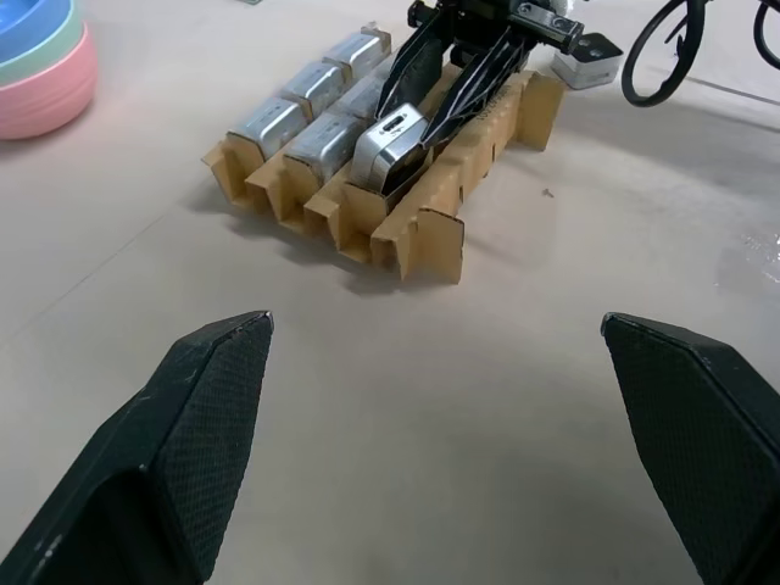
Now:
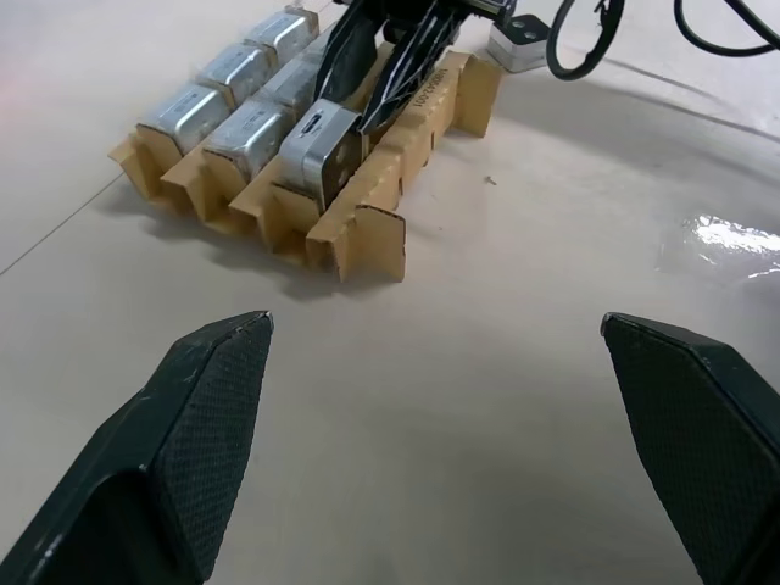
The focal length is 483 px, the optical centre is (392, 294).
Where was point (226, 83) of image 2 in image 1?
[305, 97]
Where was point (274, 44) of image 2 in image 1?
[350, 62]
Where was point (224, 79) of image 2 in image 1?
[304, 93]
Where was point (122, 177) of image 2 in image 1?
[211, 179]
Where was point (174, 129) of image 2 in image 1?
[259, 137]
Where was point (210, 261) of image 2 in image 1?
[282, 257]
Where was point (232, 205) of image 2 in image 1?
[306, 206]
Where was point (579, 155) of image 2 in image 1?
[642, 170]
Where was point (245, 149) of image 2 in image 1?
[320, 156]
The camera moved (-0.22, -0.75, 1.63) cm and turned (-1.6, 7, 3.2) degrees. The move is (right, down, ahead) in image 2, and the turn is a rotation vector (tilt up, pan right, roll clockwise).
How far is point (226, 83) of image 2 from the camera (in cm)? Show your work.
Match in image 1: (305, 97)
Lens distortion: small
Corrected for the turn = (305, 97) rotated by (1.6, -7, -3.2) degrees = (229, 82)
Parallax in x = 229 - 226 = 3 px, too small to triangulate
Estimated depth ≈ 28.2 cm
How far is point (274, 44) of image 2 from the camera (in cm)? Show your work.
Match in image 1: (350, 62)
Lens distortion: small
Corrected for the turn = (350, 62) rotated by (1.6, -7, -3.2) degrees = (275, 45)
Parallax in x = 275 - 274 = 1 px, too small to triangulate
Estimated depth ≈ 30.1 cm
